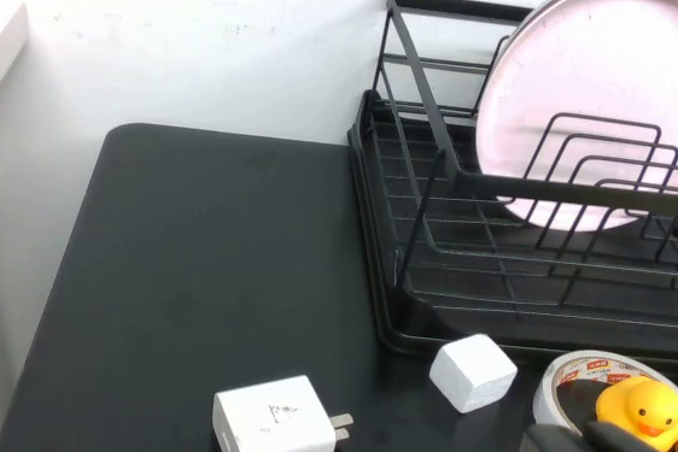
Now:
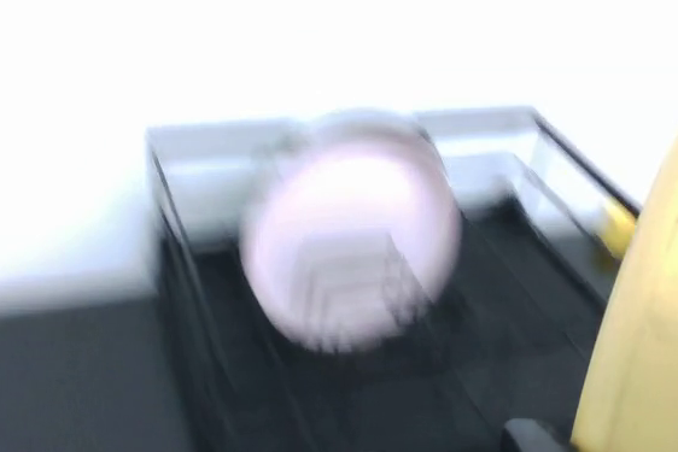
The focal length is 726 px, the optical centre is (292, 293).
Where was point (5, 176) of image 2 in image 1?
out of view
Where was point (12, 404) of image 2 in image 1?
[189, 208]
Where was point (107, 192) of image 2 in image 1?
[328, 14]
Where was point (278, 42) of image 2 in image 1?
out of view
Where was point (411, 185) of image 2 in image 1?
out of view
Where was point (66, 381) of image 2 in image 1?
[246, 201]
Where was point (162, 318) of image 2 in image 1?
[352, 169]
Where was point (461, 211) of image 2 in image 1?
out of view
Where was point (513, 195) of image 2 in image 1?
out of view
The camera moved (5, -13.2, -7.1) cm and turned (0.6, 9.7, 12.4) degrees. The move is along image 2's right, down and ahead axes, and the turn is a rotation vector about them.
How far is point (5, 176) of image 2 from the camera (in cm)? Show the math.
In image 1: out of view, so can't triangulate
Depth ≈ 68.0 cm
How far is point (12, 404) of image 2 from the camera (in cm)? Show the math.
In image 1: (189, 208)
Lens distortion: small
Without the rotation = (189, 208) rotated by (-0.6, -9.7, -12.4) degrees = (44, 251)
Disparity in y = 251 - 404 = -153 px
Pixels from centre = 251 - 293 = -42 px
Depth = (focal length · move down - pixels from centre · move ahead) / disparity = (726 · (-13.2) - (-42) · (-7.1)) / (-153) = (-9583.2 - 298.2) / (-153) = -9881.4 / (-153) = 64.6 cm
